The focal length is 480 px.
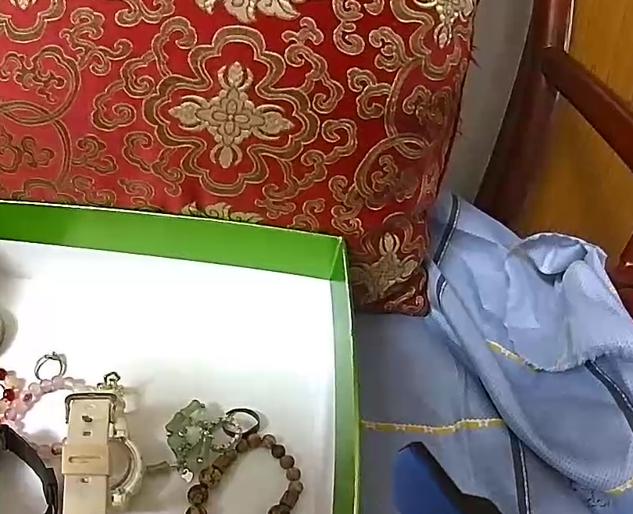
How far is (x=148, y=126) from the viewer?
243 millimetres

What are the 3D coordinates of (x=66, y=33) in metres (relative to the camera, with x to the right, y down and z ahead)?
(-0.121, -0.121, 0.207)

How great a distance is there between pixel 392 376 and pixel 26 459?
0.236m

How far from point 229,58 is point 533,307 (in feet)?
1.002

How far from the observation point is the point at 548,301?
383 millimetres

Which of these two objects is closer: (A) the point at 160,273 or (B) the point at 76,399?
(B) the point at 76,399

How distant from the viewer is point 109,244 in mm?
292

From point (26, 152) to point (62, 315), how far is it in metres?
0.116

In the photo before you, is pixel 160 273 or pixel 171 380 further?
pixel 160 273

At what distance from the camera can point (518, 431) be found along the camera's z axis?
0.865ft

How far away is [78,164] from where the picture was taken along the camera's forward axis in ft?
0.828

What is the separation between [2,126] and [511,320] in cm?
39.1

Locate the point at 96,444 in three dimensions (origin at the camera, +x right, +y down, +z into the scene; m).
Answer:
(-0.093, 0.081, 0.180)

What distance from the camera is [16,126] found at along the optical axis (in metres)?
0.233

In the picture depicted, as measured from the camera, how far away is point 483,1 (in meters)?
0.423

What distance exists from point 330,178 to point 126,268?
0.146 m

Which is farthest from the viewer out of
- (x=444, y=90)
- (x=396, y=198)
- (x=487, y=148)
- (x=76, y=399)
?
(x=487, y=148)

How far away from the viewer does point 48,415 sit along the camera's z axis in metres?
0.236

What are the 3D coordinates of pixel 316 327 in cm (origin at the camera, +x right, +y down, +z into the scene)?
(0.0, 4.5, 30.8)

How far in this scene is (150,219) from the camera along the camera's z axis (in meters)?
0.280

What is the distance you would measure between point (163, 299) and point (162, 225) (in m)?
0.056

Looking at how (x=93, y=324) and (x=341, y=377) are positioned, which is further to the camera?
(x=93, y=324)

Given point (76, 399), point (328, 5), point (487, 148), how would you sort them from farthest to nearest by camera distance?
point (487, 148)
point (328, 5)
point (76, 399)
